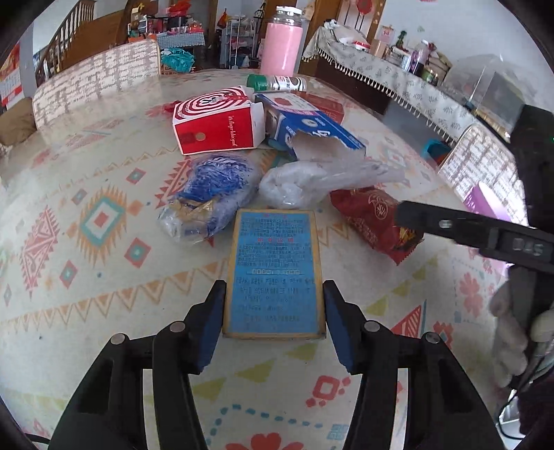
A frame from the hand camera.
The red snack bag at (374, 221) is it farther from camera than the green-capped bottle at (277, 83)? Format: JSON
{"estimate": false}

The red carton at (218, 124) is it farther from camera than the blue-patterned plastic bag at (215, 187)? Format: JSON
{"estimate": true}

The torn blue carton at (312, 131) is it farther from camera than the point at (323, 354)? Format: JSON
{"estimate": true}

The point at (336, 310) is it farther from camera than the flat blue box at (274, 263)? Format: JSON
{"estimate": false}

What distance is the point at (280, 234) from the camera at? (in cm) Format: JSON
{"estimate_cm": 13.2}

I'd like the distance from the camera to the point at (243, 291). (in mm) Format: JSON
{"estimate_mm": 109}

